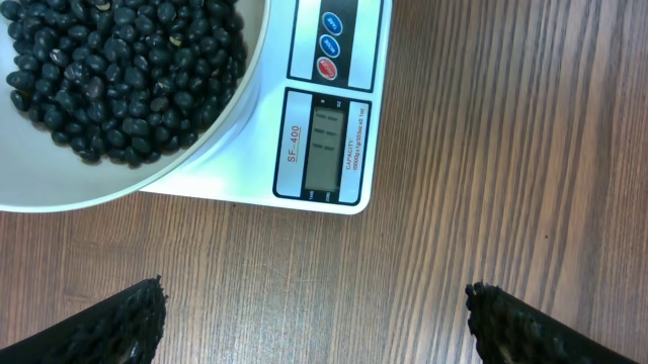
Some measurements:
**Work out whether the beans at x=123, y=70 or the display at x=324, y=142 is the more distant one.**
display

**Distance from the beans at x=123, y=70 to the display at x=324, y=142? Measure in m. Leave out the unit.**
0.114

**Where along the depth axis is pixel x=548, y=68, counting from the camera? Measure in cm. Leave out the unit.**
23.0

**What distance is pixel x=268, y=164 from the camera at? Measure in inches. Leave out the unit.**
7.9

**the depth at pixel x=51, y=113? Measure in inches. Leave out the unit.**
6.5

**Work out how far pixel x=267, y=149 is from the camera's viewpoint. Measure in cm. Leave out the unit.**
19.9

